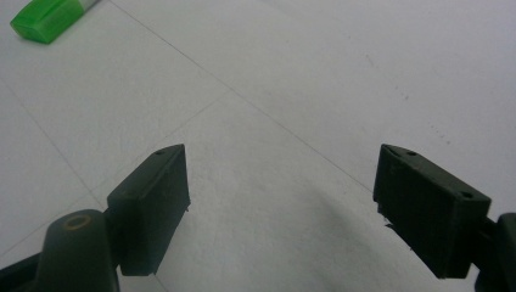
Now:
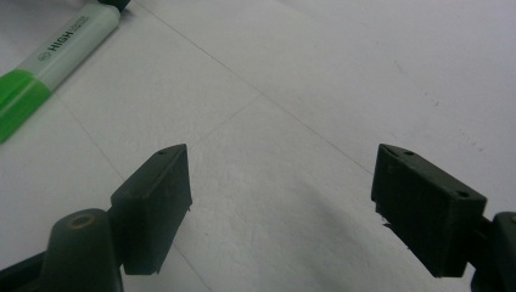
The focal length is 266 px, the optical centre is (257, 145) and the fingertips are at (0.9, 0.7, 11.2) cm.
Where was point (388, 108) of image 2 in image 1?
[359, 103]
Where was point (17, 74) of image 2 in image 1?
out of view
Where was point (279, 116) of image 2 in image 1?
[248, 112]
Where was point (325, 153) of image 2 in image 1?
[294, 149]
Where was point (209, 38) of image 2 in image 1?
[179, 33]
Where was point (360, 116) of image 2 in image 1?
[331, 110]
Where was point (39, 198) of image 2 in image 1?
out of view
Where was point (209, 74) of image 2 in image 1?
[177, 70]
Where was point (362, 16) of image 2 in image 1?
[335, 11]
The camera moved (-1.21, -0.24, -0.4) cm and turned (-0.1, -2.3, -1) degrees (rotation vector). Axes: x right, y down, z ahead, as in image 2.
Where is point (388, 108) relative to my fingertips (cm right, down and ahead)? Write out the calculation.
In image 1: (359, 103)
Lens distortion: small
Without the rotation = (359, 103) rotated by (0.1, 2.3, 1) degrees = (372, 104)
Disparity in x = 372 - 388 = -16 px
Pixels from centre = 372 - 257 = 115 px
Depth = (focal length * move right - pixels from centre * move ahead) / disparity = (266 * (-1.21) - 115 * (-0.4)) / (-16) = (-321.86 - (-46)) / (-16) = -275.86 / (-16) = 17.2 cm
Right of the camera = (x - centre x) * depth / focal length = (388 - 257) * 17.2 / 266 = 8.5 cm
Down from the camera = (y - centre y) * depth / focal length = (108 - 145) * 17.2 / 266 = -2.4 cm
From the fingertips = (right, down, depth) - fingertips = (8.5, -2.4, 17.2) - (0.9, 0.7, 11.2) = (7.6, -3.1, 6.0) cm
Is that point where the fingertips would close? no
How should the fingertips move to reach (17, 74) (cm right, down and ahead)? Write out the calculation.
In image 1: out of view, so can't triangulate
Depth by eye ~ 15.4 cm
Right of the camera ~ -14.1 cm
Down from the camera ~ -4.2 cm
From the fingertips = (right, down, depth) - fingertips = (-14.1, -4.2, 15.4) - (0.9, 0.7, 11.2) = (-15.0, -4.9, 4.2) cm
Is that point where the fingertips would close? no
